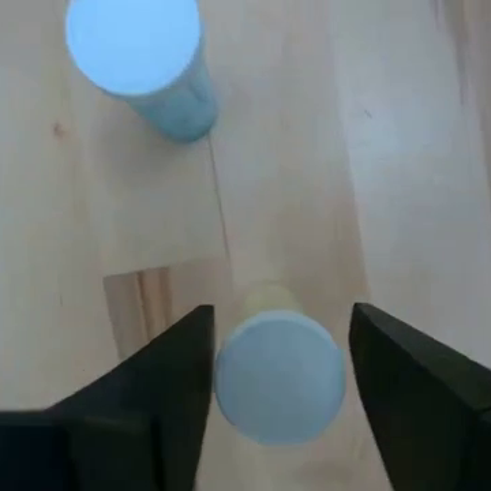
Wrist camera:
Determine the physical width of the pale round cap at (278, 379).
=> It measures about 2.6cm.
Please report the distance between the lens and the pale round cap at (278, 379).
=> I'd estimate 8.7cm.
